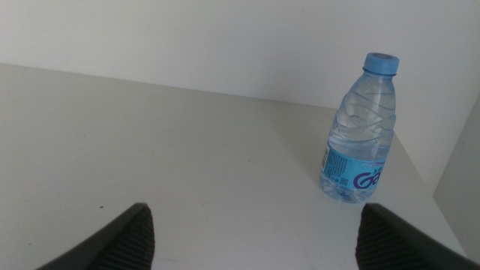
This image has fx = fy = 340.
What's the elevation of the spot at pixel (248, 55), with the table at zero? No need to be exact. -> It's 0.08 m up.
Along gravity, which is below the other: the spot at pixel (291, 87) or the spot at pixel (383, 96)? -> It's the spot at pixel (291, 87).
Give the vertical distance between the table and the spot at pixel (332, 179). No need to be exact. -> Its height is 0.03 m.
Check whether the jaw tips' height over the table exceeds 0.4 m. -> no
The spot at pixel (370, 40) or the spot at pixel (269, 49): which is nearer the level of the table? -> The spot at pixel (269, 49) is lower.
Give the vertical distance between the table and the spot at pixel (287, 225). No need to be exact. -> Its height is 0.00 m.
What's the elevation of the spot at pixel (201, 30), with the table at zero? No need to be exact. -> Its height is 0.12 m.
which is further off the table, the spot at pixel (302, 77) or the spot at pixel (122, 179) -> It's the spot at pixel (302, 77).
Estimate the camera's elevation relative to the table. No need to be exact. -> It's 0.24 m up.
